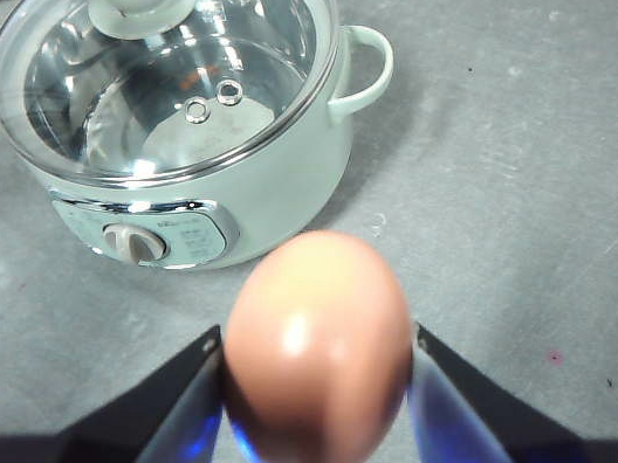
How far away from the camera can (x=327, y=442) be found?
0.100 metres

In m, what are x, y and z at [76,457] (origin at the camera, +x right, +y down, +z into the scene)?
(-0.026, 0.026, 0.060)

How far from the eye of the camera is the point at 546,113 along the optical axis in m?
0.464

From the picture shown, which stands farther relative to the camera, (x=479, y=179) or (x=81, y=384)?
(x=479, y=179)

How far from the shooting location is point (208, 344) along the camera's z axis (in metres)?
0.115

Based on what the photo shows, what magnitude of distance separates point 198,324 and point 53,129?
177mm

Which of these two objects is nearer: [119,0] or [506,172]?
[119,0]

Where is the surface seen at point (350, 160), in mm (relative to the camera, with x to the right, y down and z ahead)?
(37, -62, 464)

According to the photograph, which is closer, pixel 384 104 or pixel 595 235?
pixel 595 235

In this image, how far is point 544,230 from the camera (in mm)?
412

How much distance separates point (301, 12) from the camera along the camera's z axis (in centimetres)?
38.4

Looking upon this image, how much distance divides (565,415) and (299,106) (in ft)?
0.873

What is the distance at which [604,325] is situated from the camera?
1.222 feet

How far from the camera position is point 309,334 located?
0.101 metres

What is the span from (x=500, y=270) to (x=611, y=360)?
9.4cm

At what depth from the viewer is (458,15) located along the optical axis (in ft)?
1.752

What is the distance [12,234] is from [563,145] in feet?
1.569
